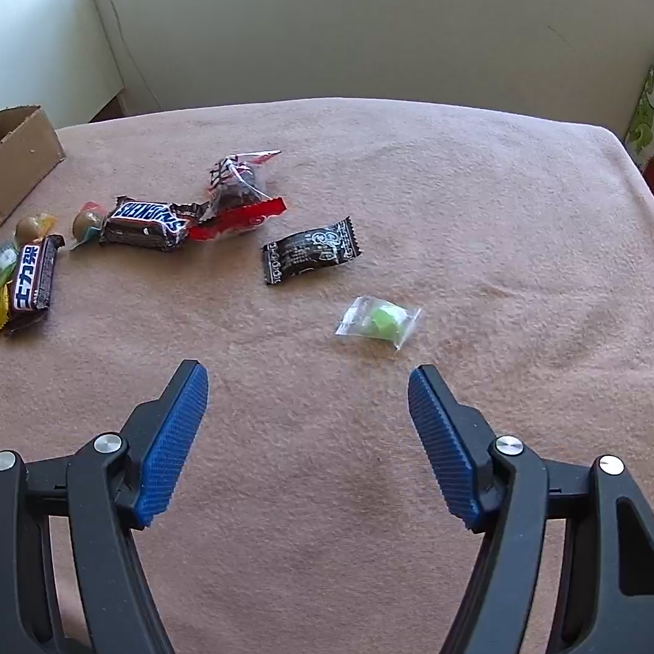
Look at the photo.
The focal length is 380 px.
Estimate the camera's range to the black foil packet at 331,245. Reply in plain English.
Around 19.9 cm.
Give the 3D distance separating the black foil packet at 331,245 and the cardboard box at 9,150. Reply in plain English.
30.4 cm
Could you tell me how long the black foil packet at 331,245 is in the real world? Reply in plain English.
I'd guess 5.2 cm.
